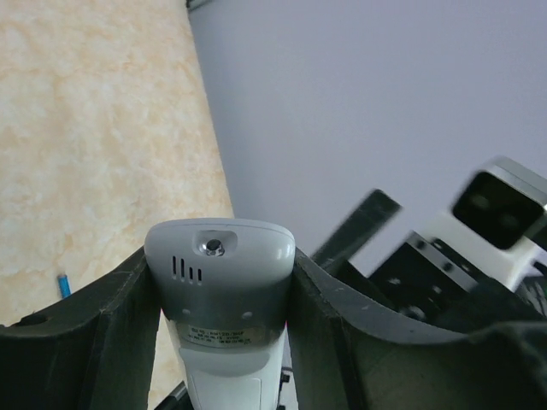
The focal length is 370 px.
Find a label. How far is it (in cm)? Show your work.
Pixel: (208, 337)
Edge pixels: (181, 335), (262, 338)
Apparent size = √((262 - 181)² + (338 - 335)²) = 81 px
Actual size ≈ 2.8 cm
Depth = focal length · actual size / apparent size = 370 · 2.8 / 81 = 12.8 cm
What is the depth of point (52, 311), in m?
0.08
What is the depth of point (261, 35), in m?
0.80
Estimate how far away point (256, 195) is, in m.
0.87
